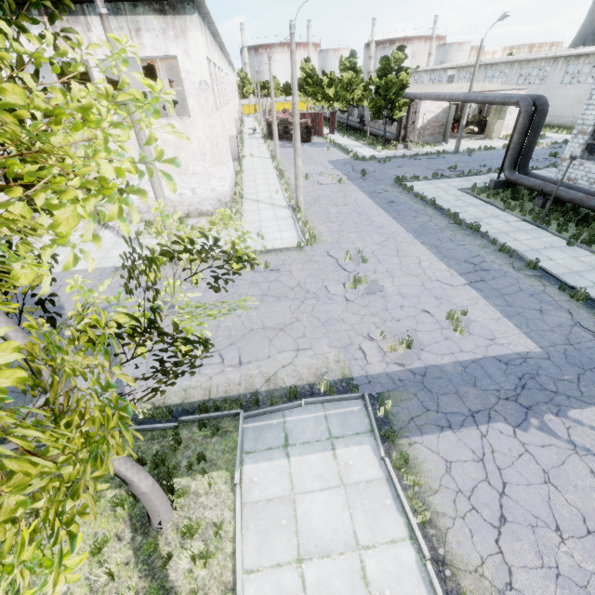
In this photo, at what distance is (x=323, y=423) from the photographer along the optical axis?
7031mm

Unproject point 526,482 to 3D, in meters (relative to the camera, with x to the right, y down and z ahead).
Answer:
(4.48, 3.61, 5.82)

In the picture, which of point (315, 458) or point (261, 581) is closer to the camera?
point (261, 581)

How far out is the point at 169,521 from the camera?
5.56 metres

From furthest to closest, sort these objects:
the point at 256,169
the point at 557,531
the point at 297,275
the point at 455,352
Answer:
the point at 256,169 → the point at 297,275 → the point at 455,352 → the point at 557,531

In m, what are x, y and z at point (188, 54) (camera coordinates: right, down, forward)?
(-5.32, -11.84, 14.48)

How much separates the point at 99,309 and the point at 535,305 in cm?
1245

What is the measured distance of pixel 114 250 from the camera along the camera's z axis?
15.5 metres

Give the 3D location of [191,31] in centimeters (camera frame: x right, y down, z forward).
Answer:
(-502, -1256, 1403)

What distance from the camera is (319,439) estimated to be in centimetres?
672

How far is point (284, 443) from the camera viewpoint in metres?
6.68

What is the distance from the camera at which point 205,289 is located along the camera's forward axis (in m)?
12.0

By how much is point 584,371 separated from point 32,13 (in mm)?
24489

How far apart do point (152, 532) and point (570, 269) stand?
16.0 m

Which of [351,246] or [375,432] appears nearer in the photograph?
[375,432]

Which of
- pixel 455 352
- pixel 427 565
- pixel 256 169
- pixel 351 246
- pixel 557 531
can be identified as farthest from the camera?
pixel 256 169

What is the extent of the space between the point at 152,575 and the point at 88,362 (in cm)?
493

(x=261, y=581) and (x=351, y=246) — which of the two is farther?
(x=351, y=246)

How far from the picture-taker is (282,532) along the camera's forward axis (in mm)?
5355

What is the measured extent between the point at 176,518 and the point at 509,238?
16825 millimetres

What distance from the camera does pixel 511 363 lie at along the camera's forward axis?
323 inches

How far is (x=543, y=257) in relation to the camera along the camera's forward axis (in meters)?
12.8

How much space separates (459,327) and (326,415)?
16.4 ft
